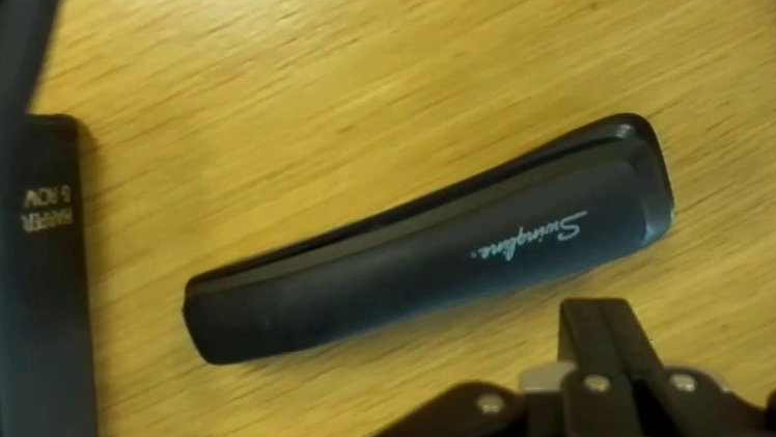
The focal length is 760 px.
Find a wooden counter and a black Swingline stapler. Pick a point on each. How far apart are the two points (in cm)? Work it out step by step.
Wooden counter: pixel (302, 98), depth ≈ 26.2 cm
Black Swingline stapler: pixel (426, 254), depth ≈ 22.1 cm
Offset across the image ≈ 7.0 cm
Depth offset = 26.2 - 22.1 = 4.1 cm
Distance = √(offset across the image² + depth offset²) = √(7.0² + 4.1²) = 8.1 cm
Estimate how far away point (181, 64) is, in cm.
25.9
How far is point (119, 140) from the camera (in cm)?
26.3
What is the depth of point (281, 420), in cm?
28.5
